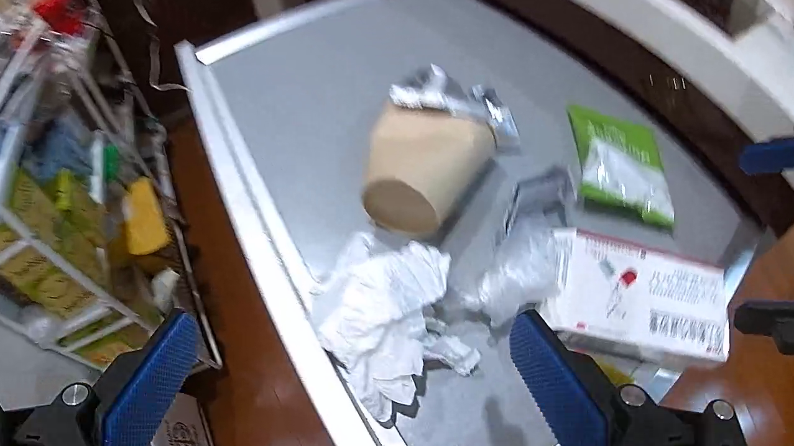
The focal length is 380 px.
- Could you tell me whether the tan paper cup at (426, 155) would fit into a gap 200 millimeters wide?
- Yes.
